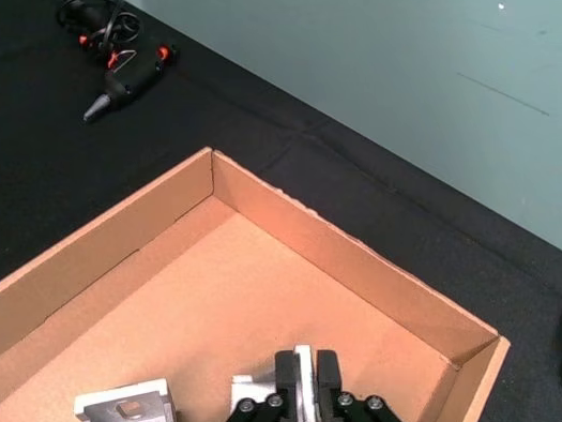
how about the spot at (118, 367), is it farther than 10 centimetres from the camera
yes
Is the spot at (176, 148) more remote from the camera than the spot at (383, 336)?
yes
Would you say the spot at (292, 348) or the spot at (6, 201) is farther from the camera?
the spot at (6, 201)
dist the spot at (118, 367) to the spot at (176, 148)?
approx. 17.2 centimetres
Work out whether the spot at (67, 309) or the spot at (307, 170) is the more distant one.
the spot at (307, 170)
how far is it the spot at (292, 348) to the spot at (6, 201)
approx. 20.9 centimetres
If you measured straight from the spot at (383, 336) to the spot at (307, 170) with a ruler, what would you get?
approx. 13.8 centimetres
